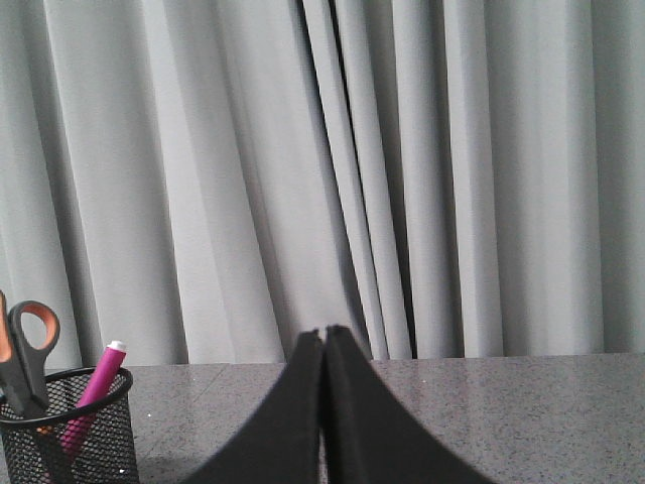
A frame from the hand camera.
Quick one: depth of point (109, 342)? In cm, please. 67.5 cm
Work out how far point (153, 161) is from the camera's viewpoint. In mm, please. 662 mm
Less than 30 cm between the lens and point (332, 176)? no
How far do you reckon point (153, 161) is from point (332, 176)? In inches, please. 9.5 in
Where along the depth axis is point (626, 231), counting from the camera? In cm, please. 59.7 cm
